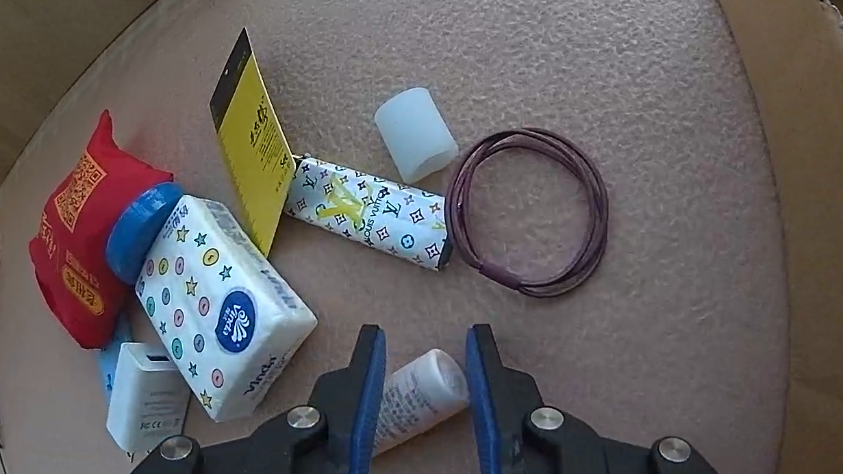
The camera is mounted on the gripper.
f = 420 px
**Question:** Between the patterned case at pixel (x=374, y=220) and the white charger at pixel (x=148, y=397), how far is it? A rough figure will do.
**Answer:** 5 inches

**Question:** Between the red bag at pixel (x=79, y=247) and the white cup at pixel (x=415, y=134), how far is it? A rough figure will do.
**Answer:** 7 inches

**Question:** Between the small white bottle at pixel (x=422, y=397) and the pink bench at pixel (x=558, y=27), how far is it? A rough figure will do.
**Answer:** 5 inches

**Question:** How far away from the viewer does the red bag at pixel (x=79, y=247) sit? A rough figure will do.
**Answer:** 6 inches

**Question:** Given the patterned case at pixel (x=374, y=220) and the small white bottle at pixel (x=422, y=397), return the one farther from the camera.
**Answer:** the patterned case

